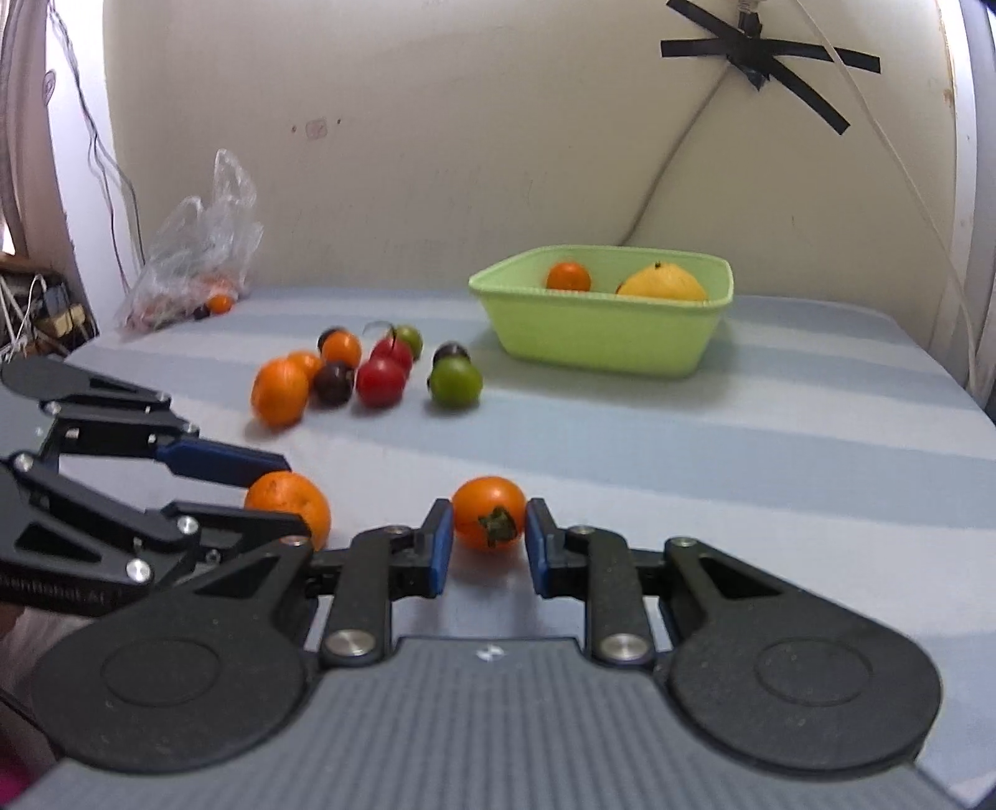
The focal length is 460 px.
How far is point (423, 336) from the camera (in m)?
0.371
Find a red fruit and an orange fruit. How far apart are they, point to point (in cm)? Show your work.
Red fruit: pixel (381, 381), depth ≈ 26.2 cm
Orange fruit: pixel (281, 490), depth ≈ 15.7 cm
Difference across the image ≈ 4.7 cm
Depth difference = 26.2 − 15.7 = 10.5 cm
Straight-line distance = √(difference across the image² + depth difference²) = √(4.7² + 10.5²) = 11.5 cm
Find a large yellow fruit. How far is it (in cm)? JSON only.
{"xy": [672, 282], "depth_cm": 25.6}
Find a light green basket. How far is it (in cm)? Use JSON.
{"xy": [603, 330], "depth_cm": 25.7}
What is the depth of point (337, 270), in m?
0.573
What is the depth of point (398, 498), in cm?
20.1
